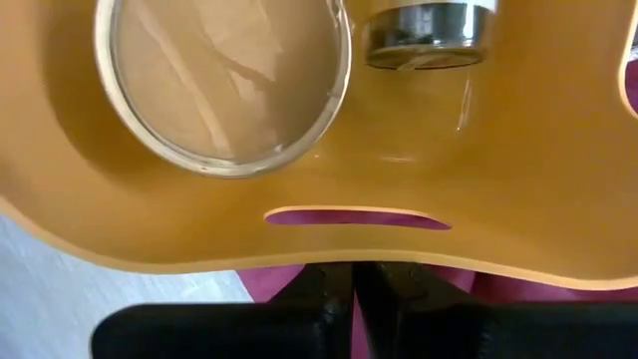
[request] 8 cm: is the surface at (327, 279) farther than that from the camera?
[reply] No
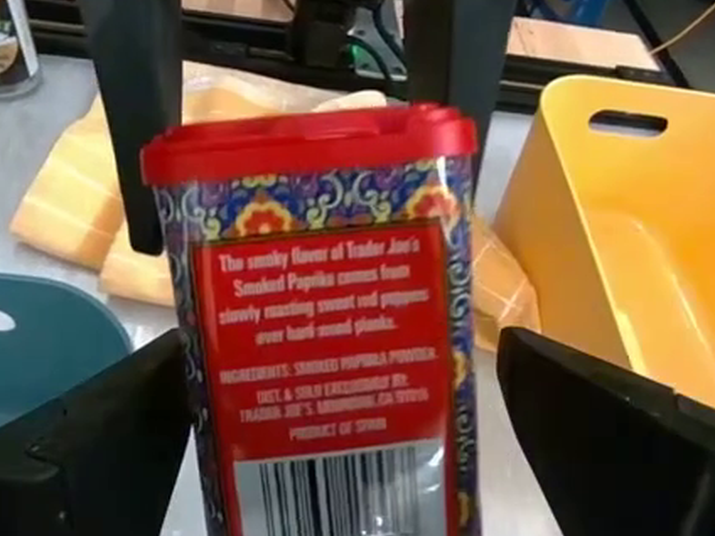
[request] 20 cm: is the surface at (39, 364) farther than that from the camera?
[reply] Yes
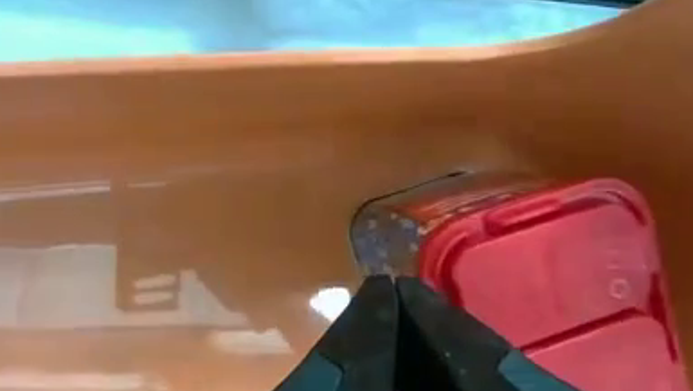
[request] 10 cm: is the surface at (530, 24) farther than that from the camera?
[reply] Yes
